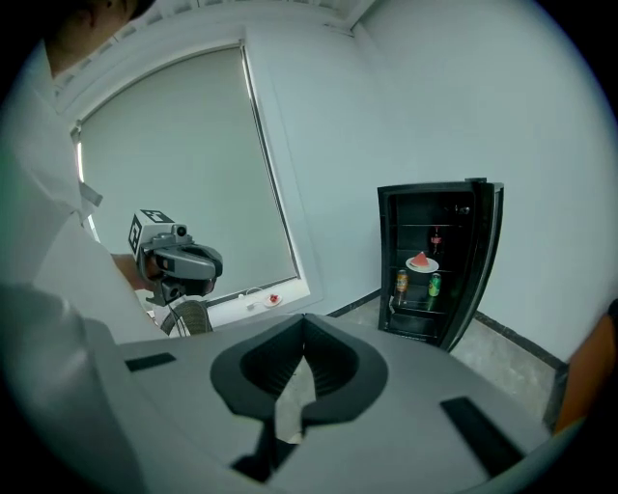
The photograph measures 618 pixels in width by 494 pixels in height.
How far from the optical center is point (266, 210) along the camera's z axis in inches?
35.86

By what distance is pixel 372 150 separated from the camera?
0.898m

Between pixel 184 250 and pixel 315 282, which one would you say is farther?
pixel 315 282

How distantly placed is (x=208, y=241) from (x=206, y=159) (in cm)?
51.6

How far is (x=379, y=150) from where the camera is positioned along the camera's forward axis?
35.83 inches

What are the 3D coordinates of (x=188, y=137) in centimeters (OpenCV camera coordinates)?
(-72.4, -64.7, 61.1)

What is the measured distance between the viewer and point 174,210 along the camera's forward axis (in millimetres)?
716

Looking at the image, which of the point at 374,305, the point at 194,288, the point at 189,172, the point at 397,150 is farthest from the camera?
the point at 374,305

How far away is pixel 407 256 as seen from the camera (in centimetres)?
75.9

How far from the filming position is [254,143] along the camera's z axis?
0.761 metres

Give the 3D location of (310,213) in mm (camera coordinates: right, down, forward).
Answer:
(11, -192, 903)

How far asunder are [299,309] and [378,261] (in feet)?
2.488

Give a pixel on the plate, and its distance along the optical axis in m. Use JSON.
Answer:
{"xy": [432, 268], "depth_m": 0.531}

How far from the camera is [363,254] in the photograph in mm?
1111

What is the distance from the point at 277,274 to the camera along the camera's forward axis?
107.4cm

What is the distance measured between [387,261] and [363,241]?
1.682 ft

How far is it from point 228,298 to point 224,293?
0.066 m

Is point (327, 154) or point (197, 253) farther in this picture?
point (327, 154)
